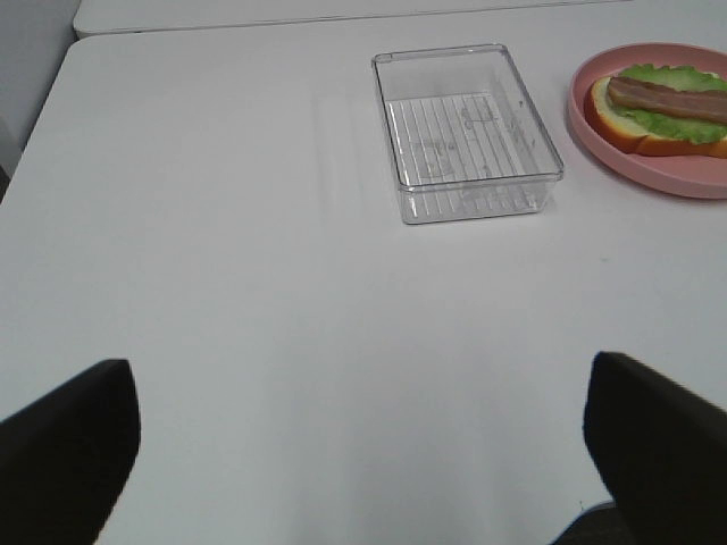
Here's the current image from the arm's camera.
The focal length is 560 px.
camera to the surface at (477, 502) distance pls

Approximately 0.335 m.

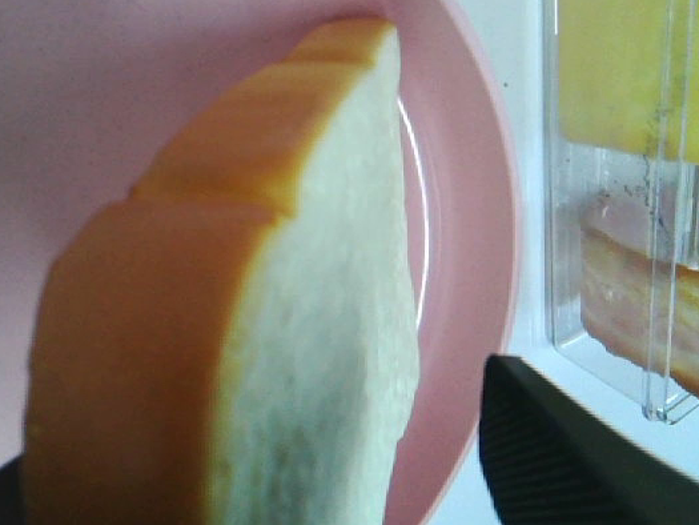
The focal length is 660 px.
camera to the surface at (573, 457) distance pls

Approximately 0.087 m.

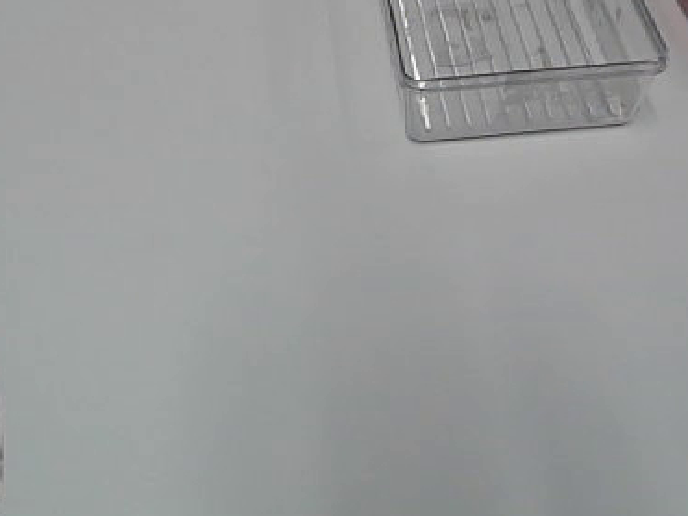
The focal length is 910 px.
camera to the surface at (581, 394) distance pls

Approximately 0.393 m.

